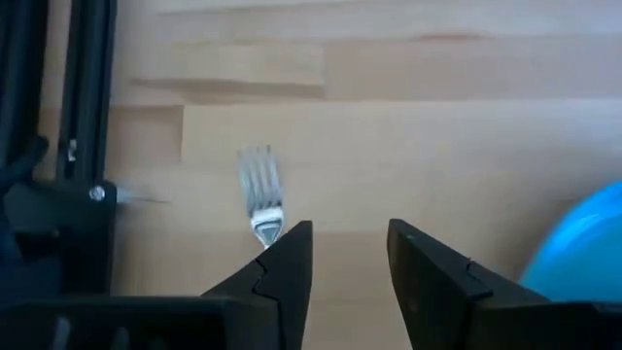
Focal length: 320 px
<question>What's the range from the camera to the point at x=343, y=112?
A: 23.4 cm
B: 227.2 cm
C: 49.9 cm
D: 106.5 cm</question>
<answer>A</answer>
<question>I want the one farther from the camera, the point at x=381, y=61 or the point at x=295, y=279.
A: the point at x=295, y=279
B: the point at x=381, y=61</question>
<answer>B</answer>
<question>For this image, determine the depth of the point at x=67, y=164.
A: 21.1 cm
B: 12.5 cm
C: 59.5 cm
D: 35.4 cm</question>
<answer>A</answer>
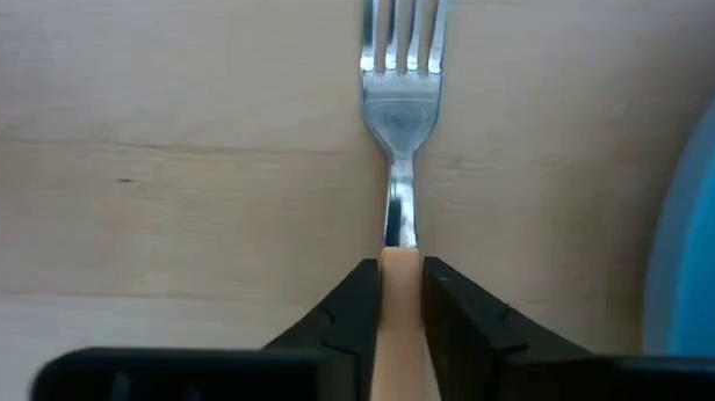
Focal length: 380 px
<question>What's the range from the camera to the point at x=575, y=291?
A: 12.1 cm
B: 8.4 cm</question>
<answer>A</answer>
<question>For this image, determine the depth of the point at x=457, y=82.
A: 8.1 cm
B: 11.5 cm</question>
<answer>B</answer>
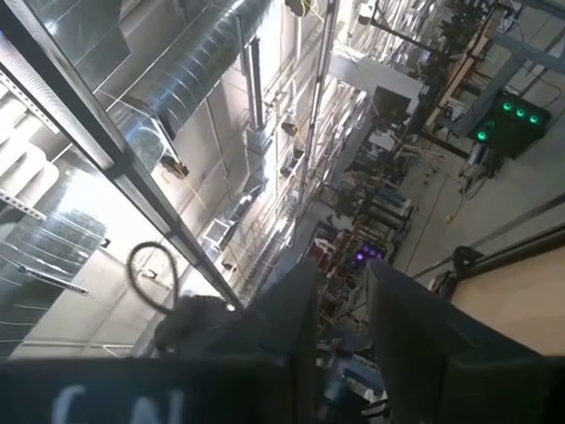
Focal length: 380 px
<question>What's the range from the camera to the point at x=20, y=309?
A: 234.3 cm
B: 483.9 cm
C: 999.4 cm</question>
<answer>A</answer>
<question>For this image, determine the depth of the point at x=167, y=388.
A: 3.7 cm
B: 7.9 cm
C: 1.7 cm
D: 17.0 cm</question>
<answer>A</answer>
